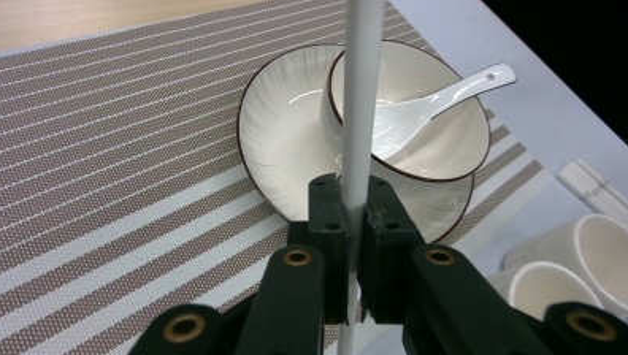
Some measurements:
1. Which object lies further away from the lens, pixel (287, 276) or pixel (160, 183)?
Pixel (160, 183) is the farther one.
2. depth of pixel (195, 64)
Depth: 28.5 centimetres.
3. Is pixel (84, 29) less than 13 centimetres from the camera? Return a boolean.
False
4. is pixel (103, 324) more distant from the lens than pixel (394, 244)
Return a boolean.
True
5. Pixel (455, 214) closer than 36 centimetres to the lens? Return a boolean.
True
